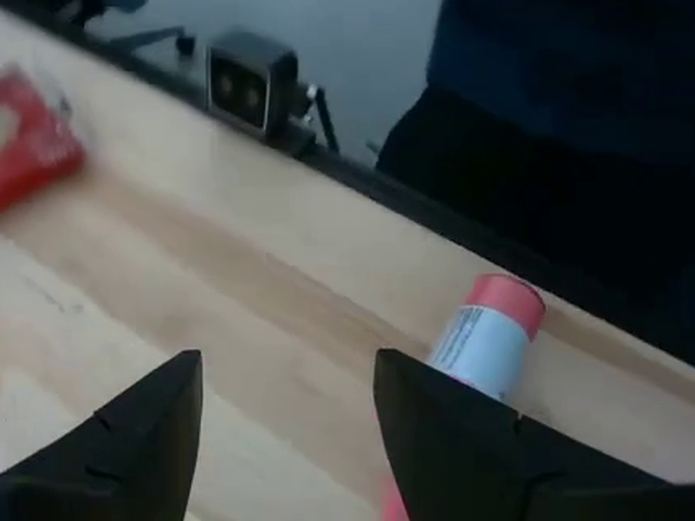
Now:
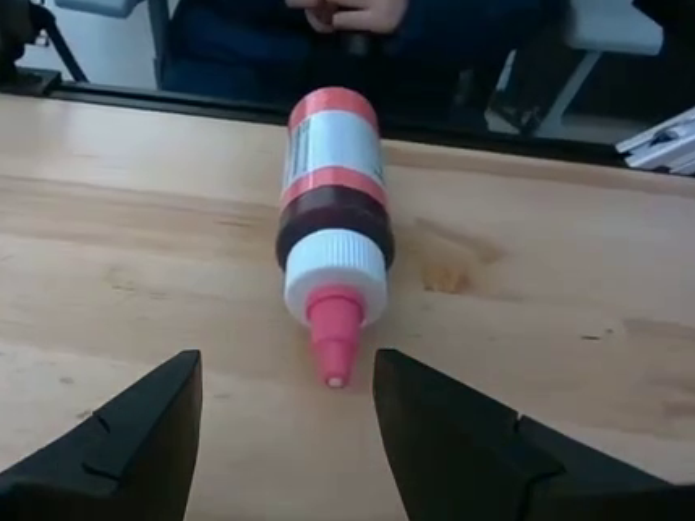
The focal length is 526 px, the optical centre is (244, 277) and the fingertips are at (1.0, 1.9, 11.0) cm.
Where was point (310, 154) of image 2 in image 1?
[463, 352]
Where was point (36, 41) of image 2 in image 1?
[303, 117]
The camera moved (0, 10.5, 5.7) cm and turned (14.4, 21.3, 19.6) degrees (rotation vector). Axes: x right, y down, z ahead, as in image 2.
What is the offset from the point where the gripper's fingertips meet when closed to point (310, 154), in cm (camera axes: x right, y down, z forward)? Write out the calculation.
In image 1: (463, 352)
Lens distortion: small
Corrected for the turn = (463, 352) rotated by (-14.4, -21.3, -19.6) degrees = (298, 436)
Parallax in y = 436 - 154 = 282 px
Pixels from centre = 436 - 277 = 159 px
Depth = (focal length · move down - pixels from centre · move ahead) / parallax = (526 · 10.5 - 159 · 5.7) / 282 = (5523 - 906.3) / 282 = 4616.7 / 282 = 16.4 cm
Right of the camera = (x - centre x) · depth / focal length = (310 - 244) · 16.4 / 526 = 2.1 cm
Down from the camera = (y - centre y) · depth / focal length = (154 - 277) · 16.4 / 526 = -3.8 cm
From the fingertips = (right, down, depth) - fingertips = (2.1, -3.8, 16.4) - (1.0, 1.9, 11.0) = (1.1, -5.7, 5.4) cm
Between the fingers? no
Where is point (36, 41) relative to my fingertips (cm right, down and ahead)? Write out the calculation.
In image 1: (303, 117)
Lens distortion: small
Corrected for the turn = (303, 117) rotated by (-14.4, -21.3, -19.6) degrees = (73, 272)
Parallax in y = 272 - 41 = 231 px
Pixels from centre = 272 - 277 = -5 px
Depth = (focal length · move down - pixels from centre · move ahead) / parallax = (526 · 10.5 - (-5) · 5.7) / 231 = (5523 - (-28.5)) / 231 = 5551.5 / 231 = 24.0 cm
Right of the camera ≈ -9.6 cm
Down from the camera ≈ -10.9 cm
From the fingertips = (right, down, depth) - fingertips = (-9.6, -10.9, 24.0) - (1.0, 1.9, 11.0) = (-10.6, -12.8, 13.0) cm
Between the fingers? no
